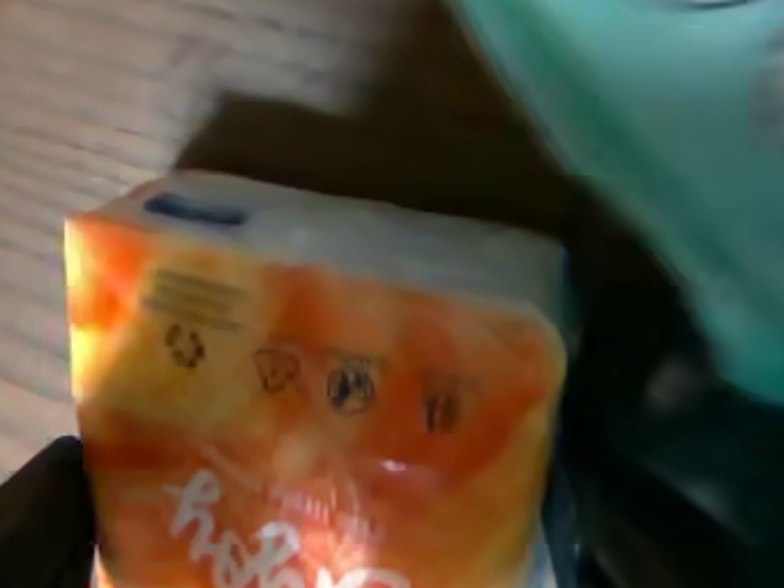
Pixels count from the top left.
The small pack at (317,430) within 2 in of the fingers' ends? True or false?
True.
